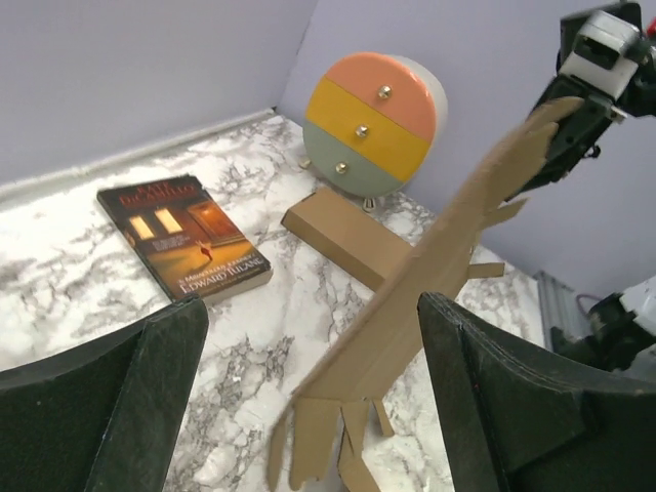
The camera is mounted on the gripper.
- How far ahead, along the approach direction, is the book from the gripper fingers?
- around 0.241m
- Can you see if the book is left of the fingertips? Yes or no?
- yes
